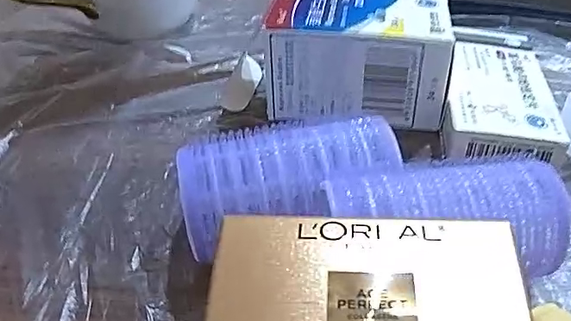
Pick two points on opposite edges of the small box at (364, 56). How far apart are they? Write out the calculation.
Real size ≈ 7.2 cm
Edge pixels: (268, 50), (451, 62)
Size in pixels = √((451 - 268)² + (62 - 50)²) = 183 px
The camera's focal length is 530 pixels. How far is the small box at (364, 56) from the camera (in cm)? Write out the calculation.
Distance = focal length · real size / size in pixels = 530 · 7.2 / 183 = 20.9 cm
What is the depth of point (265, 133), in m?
0.166
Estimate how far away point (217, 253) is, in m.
0.092
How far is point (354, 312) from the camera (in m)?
0.085
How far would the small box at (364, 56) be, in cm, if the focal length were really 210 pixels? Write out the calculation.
Distance = focal length · real size / size in pixels = 210 · 7.2 / 183 = 8.3 cm
